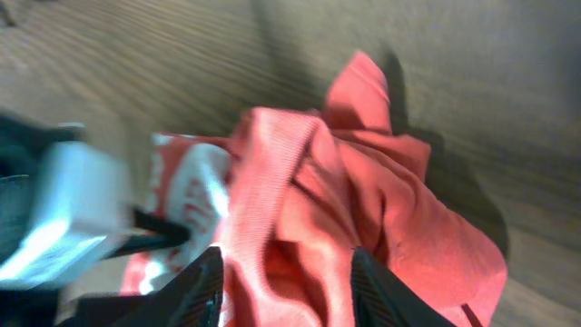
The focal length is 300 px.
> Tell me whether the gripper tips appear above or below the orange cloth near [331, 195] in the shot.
Below
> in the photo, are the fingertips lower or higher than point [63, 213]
Lower
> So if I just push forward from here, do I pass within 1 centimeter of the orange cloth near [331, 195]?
Nope
